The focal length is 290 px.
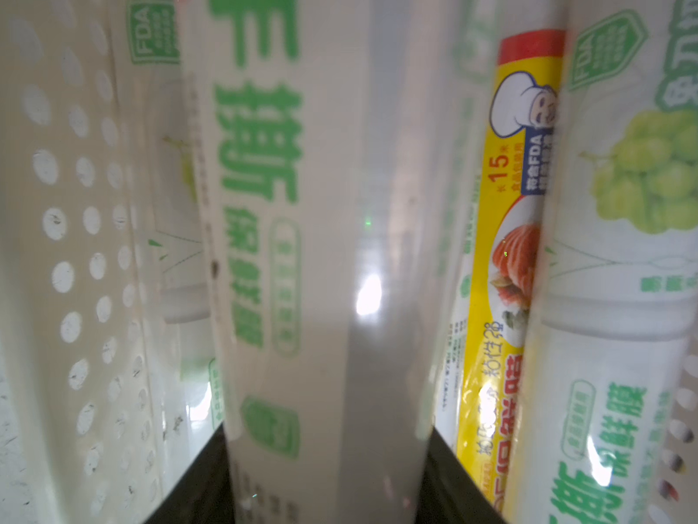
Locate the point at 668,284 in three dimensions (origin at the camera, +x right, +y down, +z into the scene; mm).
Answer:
(103, 7, 104)

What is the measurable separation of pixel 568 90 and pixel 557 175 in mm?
29

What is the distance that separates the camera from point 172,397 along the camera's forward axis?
110 millimetres

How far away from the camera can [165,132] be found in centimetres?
9.2

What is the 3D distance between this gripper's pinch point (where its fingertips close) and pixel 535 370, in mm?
95

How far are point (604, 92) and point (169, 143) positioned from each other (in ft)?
0.477

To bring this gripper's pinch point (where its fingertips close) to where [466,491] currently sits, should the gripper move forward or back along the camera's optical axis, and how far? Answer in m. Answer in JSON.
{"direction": "back", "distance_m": 0.030}

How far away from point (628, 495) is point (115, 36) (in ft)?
0.774

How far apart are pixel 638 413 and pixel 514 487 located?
6.4 cm

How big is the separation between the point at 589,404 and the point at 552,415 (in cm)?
1.4

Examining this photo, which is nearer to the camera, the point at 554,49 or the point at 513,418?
the point at 554,49

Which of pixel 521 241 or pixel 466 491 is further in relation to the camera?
pixel 521 241

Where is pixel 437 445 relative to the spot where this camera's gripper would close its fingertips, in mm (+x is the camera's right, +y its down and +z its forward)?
(31, -5, -15)

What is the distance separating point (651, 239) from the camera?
0.102 metres

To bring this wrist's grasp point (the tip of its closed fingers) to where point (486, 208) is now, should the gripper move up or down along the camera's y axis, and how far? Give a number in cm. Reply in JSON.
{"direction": "up", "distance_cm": 7.3}

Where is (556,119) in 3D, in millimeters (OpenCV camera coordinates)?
(83, -54, 125)

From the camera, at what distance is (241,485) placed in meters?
0.062

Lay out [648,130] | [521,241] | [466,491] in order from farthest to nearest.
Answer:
[521,241] > [648,130] > [466,491]

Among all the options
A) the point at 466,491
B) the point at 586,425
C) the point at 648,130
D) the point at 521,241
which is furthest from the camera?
the point at 521,241

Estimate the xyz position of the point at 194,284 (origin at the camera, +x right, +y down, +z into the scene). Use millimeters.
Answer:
(-57, 8, 103)

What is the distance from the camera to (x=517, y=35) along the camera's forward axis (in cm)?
12.2

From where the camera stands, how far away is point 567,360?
0.392ft

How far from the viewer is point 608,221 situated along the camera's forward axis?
105 millimetres

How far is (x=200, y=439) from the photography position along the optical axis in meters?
0.115

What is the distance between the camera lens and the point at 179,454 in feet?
0.376

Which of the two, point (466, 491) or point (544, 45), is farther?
point (544, 45)

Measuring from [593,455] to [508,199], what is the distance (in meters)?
0.098
